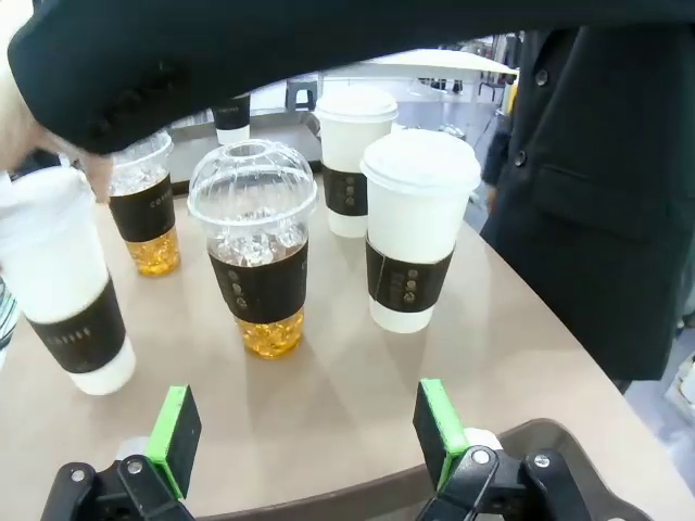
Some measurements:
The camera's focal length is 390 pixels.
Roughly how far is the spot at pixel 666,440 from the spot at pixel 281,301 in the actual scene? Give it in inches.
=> 66.9 in.
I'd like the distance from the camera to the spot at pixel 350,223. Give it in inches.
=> 18.5 in.
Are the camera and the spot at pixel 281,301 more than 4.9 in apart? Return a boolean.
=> True
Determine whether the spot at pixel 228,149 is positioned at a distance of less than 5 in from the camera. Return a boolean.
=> False
